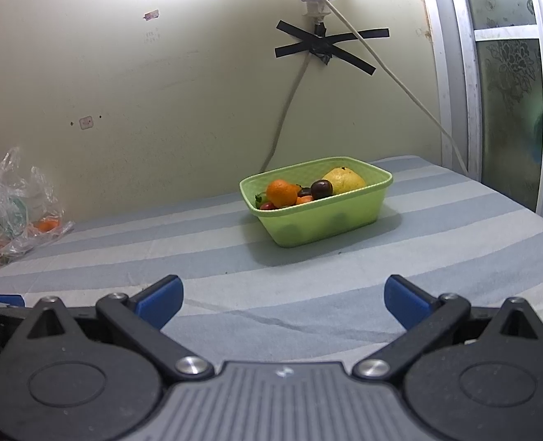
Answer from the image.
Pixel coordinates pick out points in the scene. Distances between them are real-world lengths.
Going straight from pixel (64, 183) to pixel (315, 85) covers 60 cm.
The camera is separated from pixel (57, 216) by 58 cm.
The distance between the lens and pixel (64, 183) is 59 cm.
